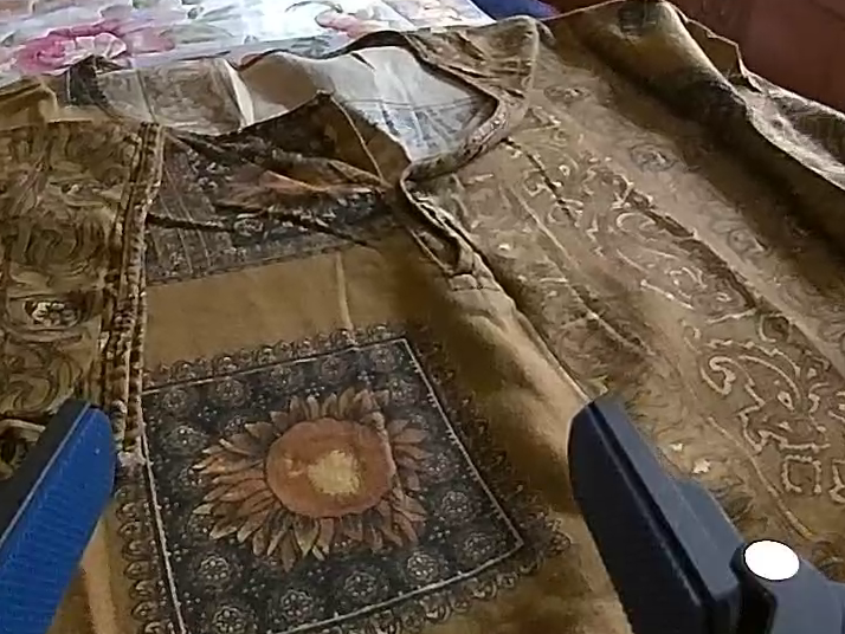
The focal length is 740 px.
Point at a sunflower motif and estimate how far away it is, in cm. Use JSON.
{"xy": [328, 477], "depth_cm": 17.5}
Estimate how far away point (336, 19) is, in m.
1.186
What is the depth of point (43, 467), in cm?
9.0
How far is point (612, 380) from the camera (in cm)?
20.3
